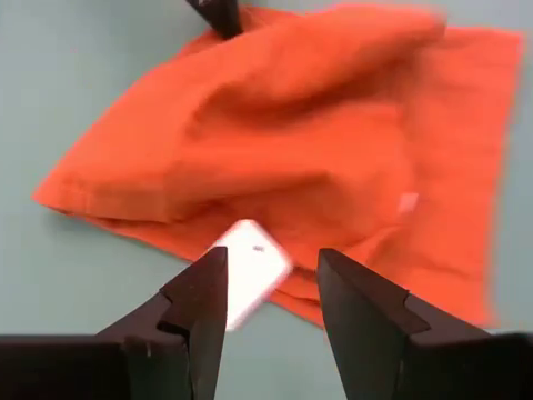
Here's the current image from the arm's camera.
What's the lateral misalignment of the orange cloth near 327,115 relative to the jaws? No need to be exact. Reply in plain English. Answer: About 0.05m to the right, I think.
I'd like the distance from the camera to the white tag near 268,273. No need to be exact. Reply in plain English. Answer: Close to 0.20m.
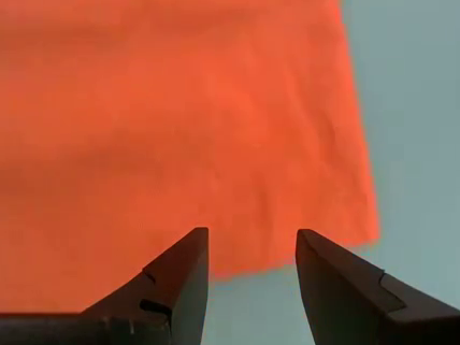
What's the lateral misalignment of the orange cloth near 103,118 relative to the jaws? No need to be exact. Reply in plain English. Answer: About 0.06m to the left, I think.
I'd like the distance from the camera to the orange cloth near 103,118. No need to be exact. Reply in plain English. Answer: Close to 0.15m.
